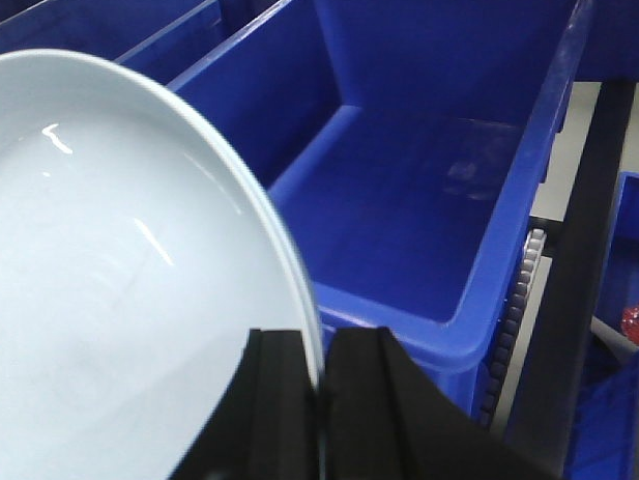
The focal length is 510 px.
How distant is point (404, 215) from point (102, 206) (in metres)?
0.45

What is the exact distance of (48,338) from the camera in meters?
0.16

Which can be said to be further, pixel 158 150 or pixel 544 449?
pixel 544 449

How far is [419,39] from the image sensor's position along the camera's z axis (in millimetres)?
627

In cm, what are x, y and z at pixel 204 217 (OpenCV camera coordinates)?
(-3.2, -0.6, 14.0)

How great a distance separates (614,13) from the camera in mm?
584

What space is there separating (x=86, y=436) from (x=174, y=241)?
0.07 meters

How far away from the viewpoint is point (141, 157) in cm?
13.9

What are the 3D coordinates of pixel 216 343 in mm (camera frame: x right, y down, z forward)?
(-28, 29, 142)

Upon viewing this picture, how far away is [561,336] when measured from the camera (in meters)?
0.41

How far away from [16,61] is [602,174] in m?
0.56

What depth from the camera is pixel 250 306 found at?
5.34 inches

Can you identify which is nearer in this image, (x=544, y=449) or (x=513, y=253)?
(x=513, y=253)

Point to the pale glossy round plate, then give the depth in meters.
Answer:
[110,303], 0.156 meters

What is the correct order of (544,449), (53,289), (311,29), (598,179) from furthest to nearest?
(311,29)
(598,179)
(544,449)
(53,289)

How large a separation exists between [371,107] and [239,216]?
2.040 ft

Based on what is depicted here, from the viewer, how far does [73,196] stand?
0.15 meters

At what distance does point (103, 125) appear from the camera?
0.459 feet
